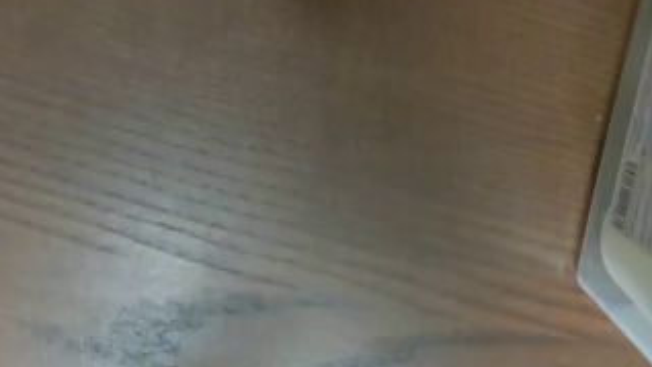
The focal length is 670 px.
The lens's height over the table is 0.261 meters.
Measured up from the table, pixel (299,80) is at 0.000 meters.
